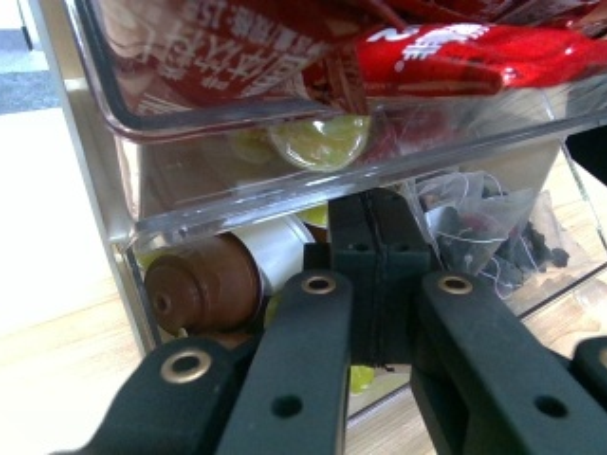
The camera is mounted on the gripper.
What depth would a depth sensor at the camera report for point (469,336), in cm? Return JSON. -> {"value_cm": 6.2}
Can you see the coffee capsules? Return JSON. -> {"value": true}
